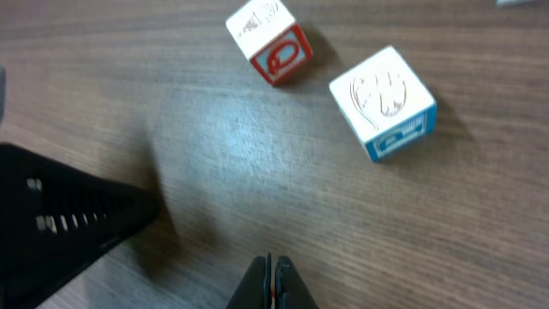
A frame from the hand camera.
Question: How far is point x=200, y=145 to point x=197, y=299?
A. 85 mm B. 565 mm C. 301 mm D. 160 mm
Answer: A

Question: How far does point x=105, y=243 lie from the point of view of this shot?
A. 78 mm B. 150 mm
Answer: B

Question: Would you say point x=197, y=299 lies more than 400 mm from where the camera is?
A. No B. Yes
Answer: A

Question: Estimate the distance between the camera and point x=517, y=285.
A. 51 mm B. 108 mm C. 11 mm D. 24 mm
Answer: B

Question: how far away is point x=200, y=145 from the camera in this shot
A. 122 mm B. 275 mm C. 183 mm
Answer: C

Question: Need depth of point x=420, y=115 from the camera.
A. 174 mm B. 114 mm
Answer: B

